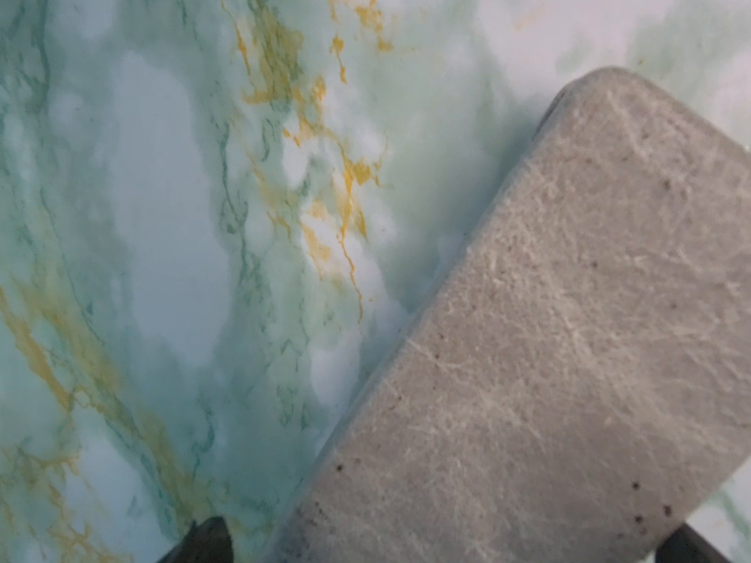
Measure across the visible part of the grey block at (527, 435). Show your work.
Real size ≈ 6.3 cm
Opposite edges: (404, 340), (661, 539)
Size in pixels = √((661 - 404)² + (539 - 340)²) = 325 px
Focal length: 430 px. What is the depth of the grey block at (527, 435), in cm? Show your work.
Depth = focal length · real size / size in pixels = 430 · 6.3 / 325 = 8.3 cm
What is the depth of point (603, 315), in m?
0.080
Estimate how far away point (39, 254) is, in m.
0.139
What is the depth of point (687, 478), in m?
0.083
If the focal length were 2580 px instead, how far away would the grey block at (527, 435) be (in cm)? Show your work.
Depth = focal length · real size / size in pixels = 2580 · 6.3 / 325 = 50.0 cm
